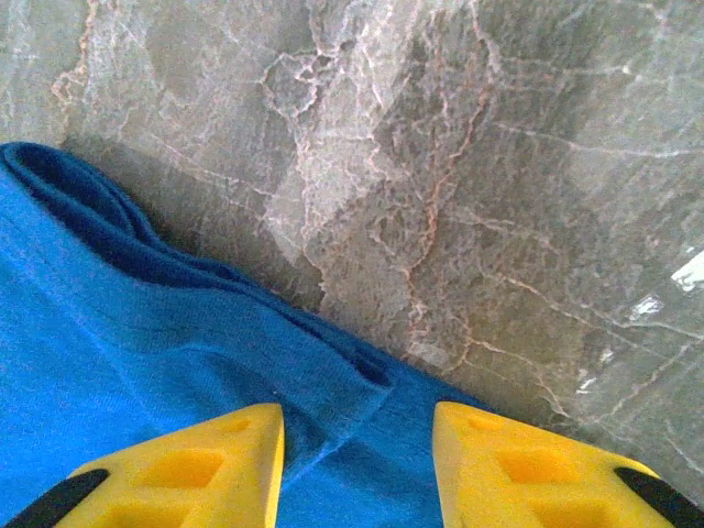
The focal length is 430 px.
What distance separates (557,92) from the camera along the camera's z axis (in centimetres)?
6.7

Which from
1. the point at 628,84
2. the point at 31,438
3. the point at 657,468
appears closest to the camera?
the point at 628,84

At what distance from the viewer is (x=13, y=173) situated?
8.4 centimetres

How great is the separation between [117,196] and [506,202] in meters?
0.080

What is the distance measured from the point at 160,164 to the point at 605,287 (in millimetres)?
91

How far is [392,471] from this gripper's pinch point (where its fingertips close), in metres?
0.017

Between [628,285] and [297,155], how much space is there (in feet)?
0.211

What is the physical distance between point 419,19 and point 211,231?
0.192 ft

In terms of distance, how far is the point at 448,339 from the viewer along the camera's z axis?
8.8cm

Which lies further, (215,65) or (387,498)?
(387,498)

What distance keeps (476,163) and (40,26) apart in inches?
3.59

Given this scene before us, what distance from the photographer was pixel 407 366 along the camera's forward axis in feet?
0.302

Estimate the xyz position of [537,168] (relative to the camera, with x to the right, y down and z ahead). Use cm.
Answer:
(3.0, -1.5, 7.2)

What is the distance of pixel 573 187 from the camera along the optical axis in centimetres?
7.1

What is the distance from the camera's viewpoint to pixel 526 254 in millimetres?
78

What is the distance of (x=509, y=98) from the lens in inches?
2.72

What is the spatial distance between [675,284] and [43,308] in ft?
0.417

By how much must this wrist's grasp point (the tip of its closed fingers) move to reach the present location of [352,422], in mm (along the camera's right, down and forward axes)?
(-1, -1, -3)

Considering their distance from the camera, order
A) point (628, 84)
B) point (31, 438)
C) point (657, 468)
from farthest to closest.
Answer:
point (31, 438) → point (657, 468) → point (628, 84)

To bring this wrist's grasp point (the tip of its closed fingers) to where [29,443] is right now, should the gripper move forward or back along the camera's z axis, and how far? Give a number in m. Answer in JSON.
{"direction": "forward", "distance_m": 0.017}

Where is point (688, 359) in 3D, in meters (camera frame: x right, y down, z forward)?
(0.060, 0.018, 0.077)

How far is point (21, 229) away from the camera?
0.089 m

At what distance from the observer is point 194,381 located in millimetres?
96

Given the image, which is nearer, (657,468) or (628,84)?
(628,84)

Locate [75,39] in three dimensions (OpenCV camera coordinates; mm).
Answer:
(-57, -44, 86)

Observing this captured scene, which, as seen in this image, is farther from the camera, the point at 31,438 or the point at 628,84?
the point at 31,438

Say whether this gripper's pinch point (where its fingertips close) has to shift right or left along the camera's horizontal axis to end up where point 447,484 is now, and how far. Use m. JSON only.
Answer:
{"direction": "right", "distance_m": 0.017}
